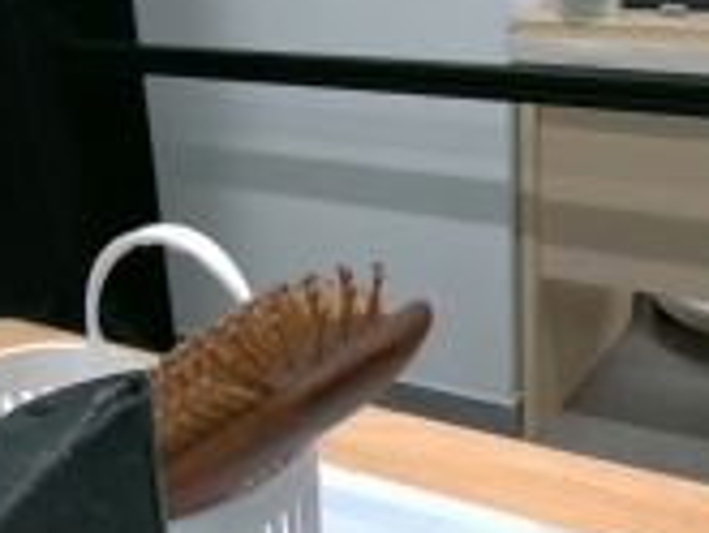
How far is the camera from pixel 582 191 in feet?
4.822

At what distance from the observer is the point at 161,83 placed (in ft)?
6.005

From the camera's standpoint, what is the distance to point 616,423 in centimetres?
170.0

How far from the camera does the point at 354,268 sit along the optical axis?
1.720 metres

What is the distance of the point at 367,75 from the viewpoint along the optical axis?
1234 millimetres

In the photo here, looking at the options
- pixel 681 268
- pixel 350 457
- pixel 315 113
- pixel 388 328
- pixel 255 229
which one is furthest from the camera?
pixel 255 229

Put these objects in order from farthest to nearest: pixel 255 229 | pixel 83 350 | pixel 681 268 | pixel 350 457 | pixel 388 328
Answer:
pixel 255 229, pixel 681 268, pixel 350 457, pixel 83 350, pixel 388 328

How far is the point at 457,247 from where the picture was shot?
159.5 centimetres

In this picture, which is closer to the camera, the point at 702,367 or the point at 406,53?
the point at 406,53

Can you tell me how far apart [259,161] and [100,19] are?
0.351m

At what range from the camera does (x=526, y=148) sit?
149.4cm

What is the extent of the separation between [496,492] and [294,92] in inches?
50.14

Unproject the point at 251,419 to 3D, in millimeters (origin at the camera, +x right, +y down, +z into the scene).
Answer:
(-25, 39, 242)

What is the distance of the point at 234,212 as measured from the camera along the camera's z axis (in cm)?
182.9

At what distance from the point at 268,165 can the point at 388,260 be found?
28.2cm

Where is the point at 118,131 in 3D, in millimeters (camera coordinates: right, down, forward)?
(-371, -215, 1619)

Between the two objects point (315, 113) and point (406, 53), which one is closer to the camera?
point (406, 53)

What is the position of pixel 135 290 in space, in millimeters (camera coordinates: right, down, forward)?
(-377, 46, 1742)

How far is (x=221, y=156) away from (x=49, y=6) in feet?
1.251

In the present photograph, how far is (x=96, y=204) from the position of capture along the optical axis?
1.679 meters

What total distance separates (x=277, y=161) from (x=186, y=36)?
0.264 meters

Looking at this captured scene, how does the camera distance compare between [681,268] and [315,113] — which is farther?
[315,113]

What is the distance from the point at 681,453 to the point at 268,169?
90.1 cm
